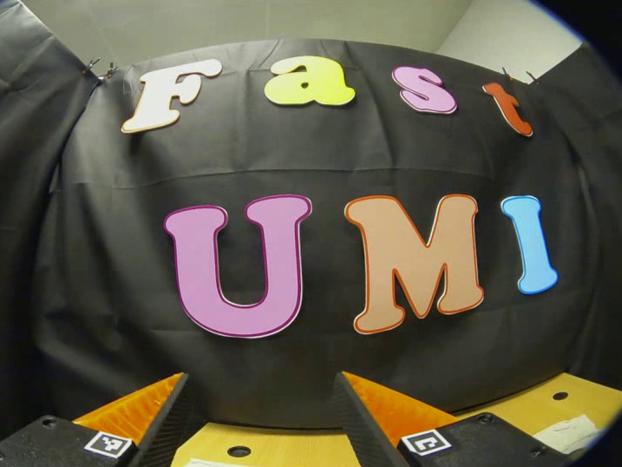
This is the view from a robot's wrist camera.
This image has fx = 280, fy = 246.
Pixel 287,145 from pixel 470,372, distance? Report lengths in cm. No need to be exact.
73 cm
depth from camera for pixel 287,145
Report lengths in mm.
574 mm
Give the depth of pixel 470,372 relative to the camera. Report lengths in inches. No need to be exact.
20 in
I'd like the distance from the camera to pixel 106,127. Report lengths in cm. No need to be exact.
55 cm
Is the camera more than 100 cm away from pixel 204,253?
no
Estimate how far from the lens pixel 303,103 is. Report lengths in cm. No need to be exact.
60 cm
